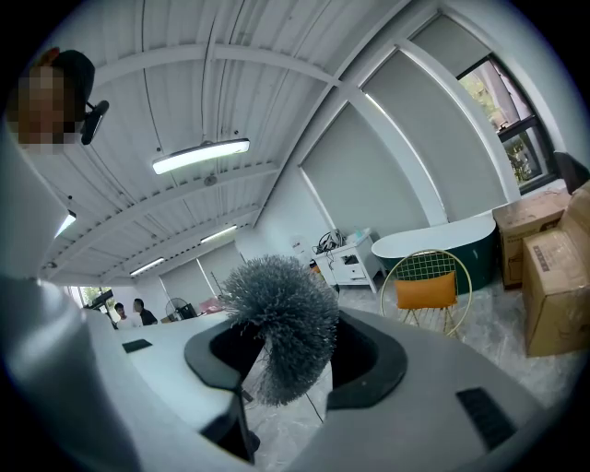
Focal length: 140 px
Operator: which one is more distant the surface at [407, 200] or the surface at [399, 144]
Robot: the surface at [407, 200]
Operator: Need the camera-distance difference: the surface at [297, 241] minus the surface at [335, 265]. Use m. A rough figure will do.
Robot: approximately 1.3 m
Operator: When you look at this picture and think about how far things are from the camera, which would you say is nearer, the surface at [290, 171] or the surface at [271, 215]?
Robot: the surface at [290, 171]
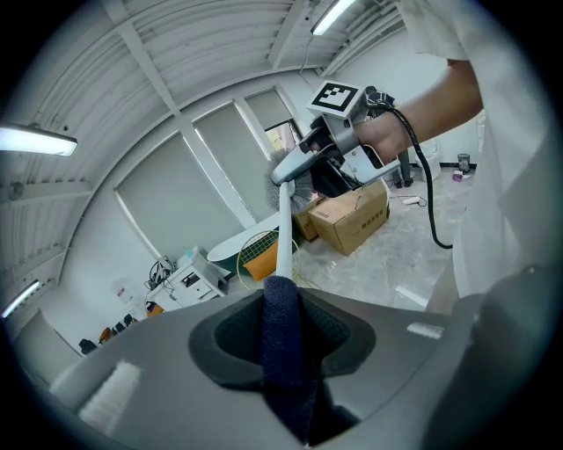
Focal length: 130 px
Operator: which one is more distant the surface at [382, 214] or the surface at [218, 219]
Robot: the surface at [218, 219]
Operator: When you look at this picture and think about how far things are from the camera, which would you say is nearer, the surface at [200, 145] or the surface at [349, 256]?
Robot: the surface at [349, 256]
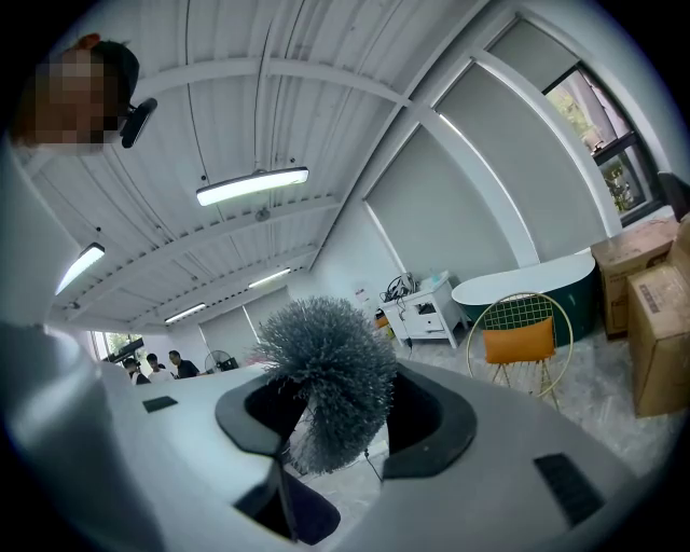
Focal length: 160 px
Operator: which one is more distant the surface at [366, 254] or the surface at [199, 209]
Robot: the surface at [366, 254]
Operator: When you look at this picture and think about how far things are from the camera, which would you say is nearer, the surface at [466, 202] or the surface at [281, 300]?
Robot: the surface at [466, 202]
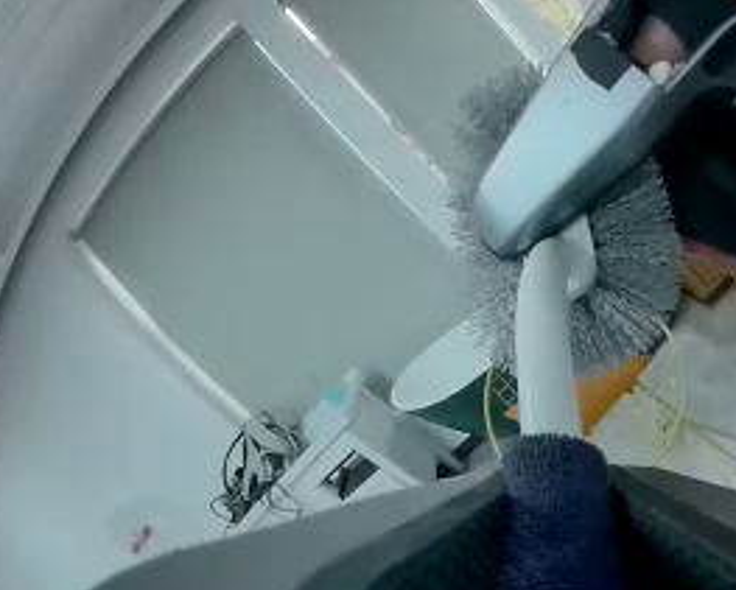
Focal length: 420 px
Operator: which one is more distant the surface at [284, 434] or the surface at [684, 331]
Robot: the surface at [284, 434]
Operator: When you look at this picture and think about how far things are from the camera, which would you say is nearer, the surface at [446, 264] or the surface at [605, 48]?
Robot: the surface at [605, 48]
